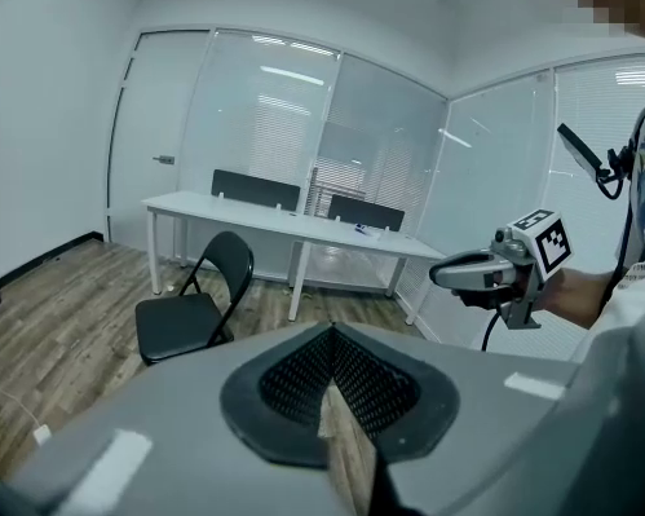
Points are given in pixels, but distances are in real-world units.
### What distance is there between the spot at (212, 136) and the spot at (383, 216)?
~1.80 m

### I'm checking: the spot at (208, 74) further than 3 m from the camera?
nope

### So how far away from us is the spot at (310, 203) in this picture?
Maybe 1.75 m.

